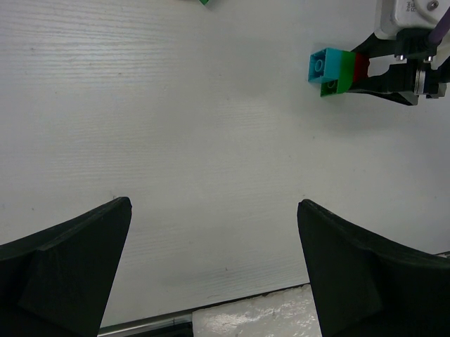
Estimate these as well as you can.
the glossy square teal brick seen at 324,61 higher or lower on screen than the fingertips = higher
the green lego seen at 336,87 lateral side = right
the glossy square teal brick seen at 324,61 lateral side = right
